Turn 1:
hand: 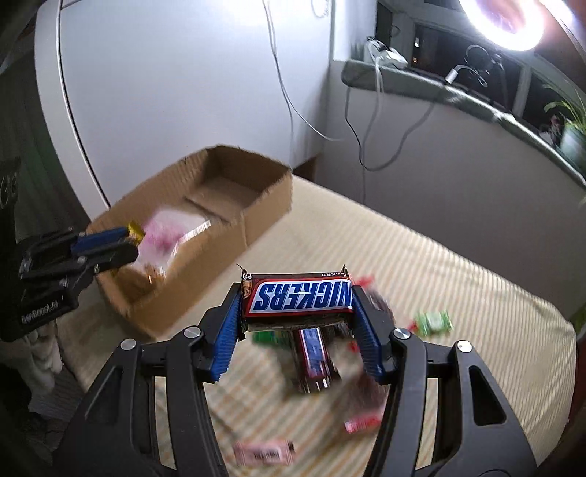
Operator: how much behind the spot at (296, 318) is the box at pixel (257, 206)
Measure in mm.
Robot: 135
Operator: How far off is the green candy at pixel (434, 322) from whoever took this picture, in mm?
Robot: 197
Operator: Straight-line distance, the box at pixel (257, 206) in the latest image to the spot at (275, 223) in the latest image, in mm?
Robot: 70
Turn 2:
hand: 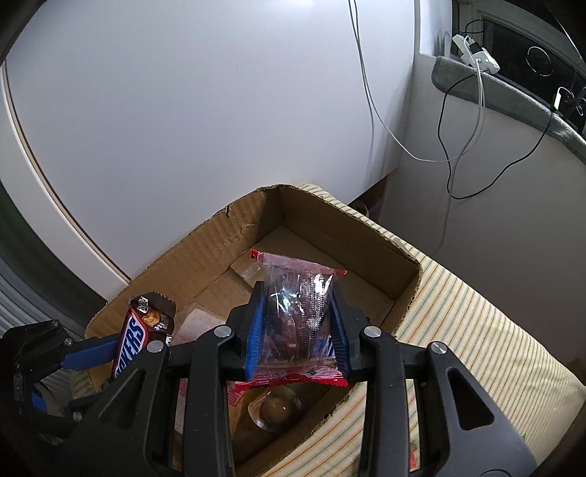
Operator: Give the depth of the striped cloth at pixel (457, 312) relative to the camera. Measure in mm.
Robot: 172
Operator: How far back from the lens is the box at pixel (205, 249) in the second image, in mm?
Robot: 203
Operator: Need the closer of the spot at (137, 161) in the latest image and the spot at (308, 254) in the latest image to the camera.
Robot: spot at (137, 161) in the latest image
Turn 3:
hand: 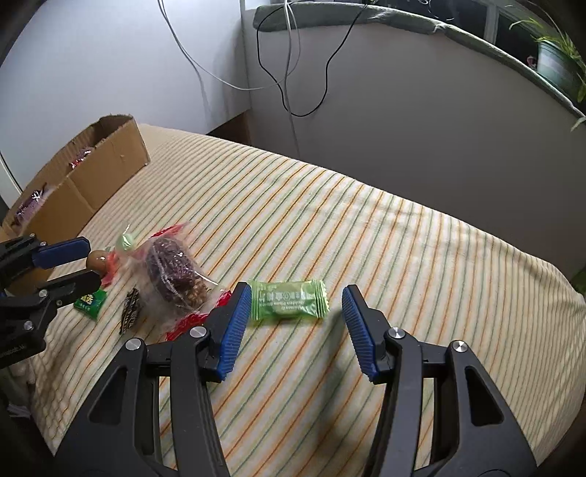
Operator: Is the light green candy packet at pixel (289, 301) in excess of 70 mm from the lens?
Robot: yes
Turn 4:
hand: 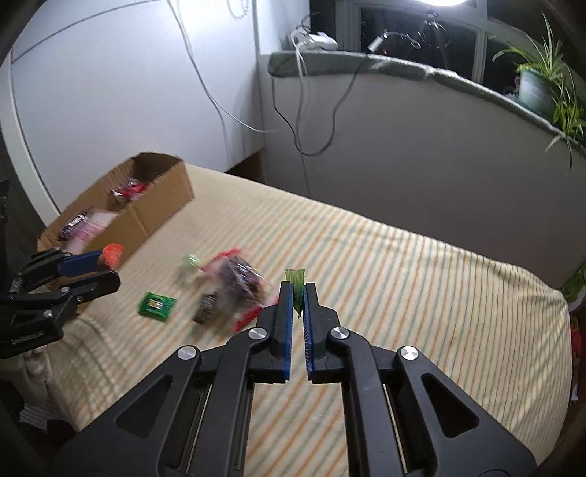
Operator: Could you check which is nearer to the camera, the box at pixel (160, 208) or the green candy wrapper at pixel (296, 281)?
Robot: green candy wrapper
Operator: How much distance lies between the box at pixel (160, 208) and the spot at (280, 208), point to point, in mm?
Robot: 164
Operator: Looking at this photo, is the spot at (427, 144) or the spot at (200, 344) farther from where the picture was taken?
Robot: spot at (427, 144)
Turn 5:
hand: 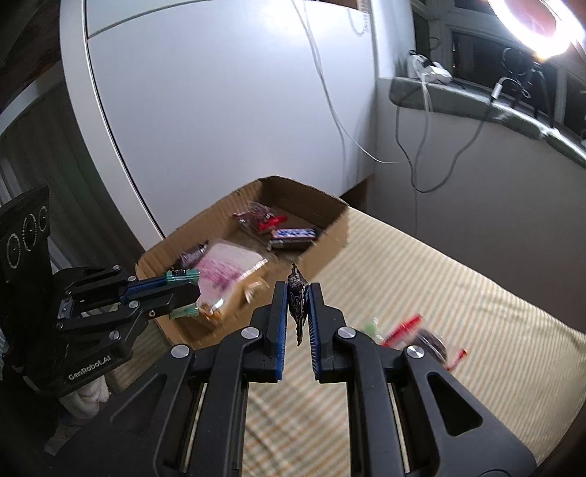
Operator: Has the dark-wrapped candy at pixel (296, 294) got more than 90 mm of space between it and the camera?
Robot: yes
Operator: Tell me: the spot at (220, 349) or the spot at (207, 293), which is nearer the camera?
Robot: spot at (220, 349)
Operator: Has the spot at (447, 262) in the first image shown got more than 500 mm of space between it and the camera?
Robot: no
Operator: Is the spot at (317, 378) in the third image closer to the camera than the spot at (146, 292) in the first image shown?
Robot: yes
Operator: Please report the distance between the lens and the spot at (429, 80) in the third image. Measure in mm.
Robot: 300
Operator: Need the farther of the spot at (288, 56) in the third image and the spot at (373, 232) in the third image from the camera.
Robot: spot at (288, 56) in the third image
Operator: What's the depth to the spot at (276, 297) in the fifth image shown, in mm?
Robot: 105
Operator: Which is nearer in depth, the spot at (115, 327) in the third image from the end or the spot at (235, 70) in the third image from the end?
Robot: spot at (115, 327) in the third image from the end
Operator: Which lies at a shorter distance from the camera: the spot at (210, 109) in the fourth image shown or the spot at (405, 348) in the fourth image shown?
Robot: spot at (405, 348) in the fourth image shown
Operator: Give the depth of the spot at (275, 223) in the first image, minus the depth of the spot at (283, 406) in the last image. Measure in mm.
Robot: 134
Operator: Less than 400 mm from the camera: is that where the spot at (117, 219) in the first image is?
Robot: yes
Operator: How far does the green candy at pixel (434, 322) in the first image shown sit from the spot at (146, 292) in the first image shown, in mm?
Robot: 325
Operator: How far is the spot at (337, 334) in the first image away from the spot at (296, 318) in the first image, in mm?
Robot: 110
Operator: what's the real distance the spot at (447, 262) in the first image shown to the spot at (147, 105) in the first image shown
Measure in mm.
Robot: 495
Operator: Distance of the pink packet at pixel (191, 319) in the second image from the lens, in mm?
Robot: 161
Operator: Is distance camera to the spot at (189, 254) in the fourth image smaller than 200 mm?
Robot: no
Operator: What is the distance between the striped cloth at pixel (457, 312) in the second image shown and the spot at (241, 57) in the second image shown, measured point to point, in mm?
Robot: 331
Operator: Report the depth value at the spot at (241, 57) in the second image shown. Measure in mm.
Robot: 168
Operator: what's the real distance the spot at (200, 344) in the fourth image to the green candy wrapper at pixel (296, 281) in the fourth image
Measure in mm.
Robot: 122
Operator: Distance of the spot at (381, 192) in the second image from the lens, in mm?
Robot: 638
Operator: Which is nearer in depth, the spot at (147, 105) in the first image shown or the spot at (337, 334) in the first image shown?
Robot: spot at (337, 334) in the first image shown
